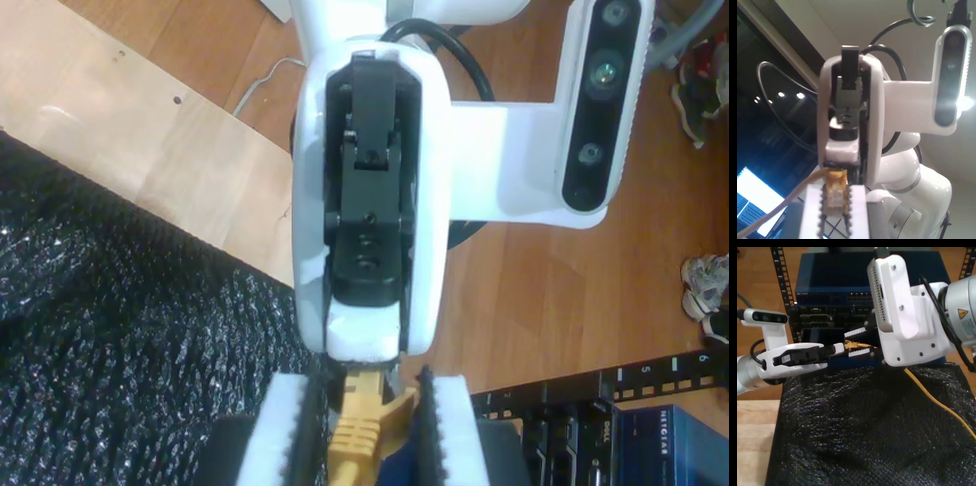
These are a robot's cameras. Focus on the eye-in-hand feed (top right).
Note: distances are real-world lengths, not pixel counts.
Point (854,215) and point (793,9) sit about 8.6 ft from each other.
A string stretched from point (885,10) to the plug at (834,196) would measure 7.1 ft.
Depth-wise, point (741,58) exceeds the plug at (834,196) by 9.4 ft.
